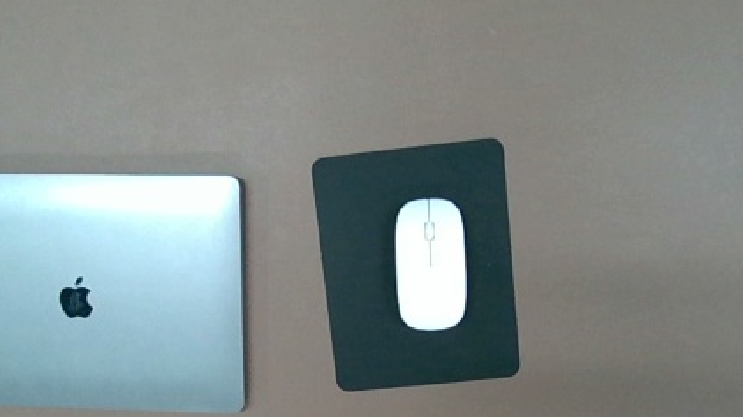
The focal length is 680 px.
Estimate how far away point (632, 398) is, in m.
0.609
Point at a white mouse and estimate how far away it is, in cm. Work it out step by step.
Location: (430, 224)
Endpoints: (428, 199), (433, 329)
Apparent span = √((433 - 428)² + (329 - 199)²) = 130 px
Actual span ≈ 11.0 cm
Depth = focal length · actual span / apparent span = 680 · 11.0 / 130 = 57.5 cm
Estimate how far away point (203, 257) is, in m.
0.598
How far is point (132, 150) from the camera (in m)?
0.595
